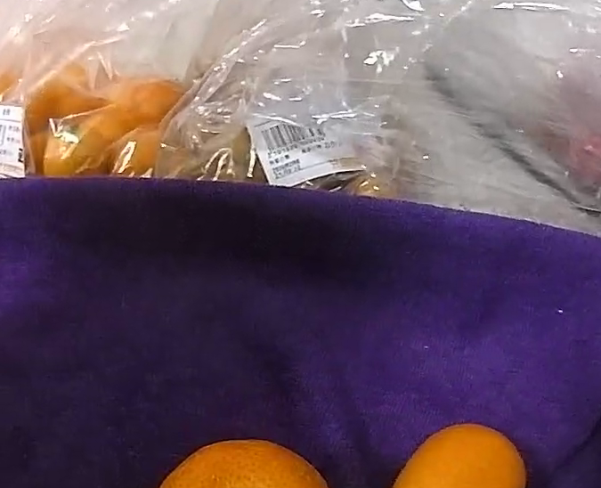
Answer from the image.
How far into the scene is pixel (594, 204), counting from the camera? 7.6 in.
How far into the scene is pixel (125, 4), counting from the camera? 9.5 in.
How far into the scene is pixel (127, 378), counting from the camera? 6.6 in.
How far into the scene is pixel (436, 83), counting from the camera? 7.5 in.
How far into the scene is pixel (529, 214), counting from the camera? 7.9 in.
